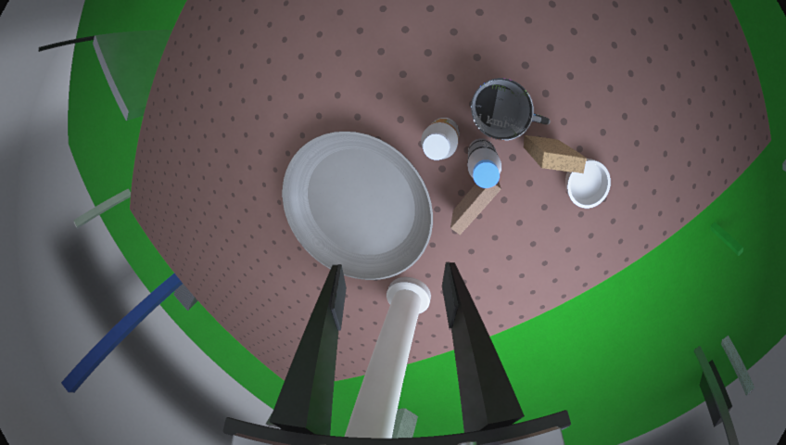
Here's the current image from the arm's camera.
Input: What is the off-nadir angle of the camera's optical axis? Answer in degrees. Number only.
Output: 31
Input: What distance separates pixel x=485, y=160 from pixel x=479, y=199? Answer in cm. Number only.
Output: 8.4
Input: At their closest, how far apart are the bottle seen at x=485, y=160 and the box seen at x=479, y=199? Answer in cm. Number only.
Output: 0.6
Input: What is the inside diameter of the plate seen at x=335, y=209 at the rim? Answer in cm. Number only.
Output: 27.2
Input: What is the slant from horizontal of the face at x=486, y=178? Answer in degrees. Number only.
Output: 0
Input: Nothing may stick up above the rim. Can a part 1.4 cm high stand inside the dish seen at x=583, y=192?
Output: Yes
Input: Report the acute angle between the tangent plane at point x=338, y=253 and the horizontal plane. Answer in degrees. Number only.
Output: 36
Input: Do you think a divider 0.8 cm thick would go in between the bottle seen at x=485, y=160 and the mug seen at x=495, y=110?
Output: Yes
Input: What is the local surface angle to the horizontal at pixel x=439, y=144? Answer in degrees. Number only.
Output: 0
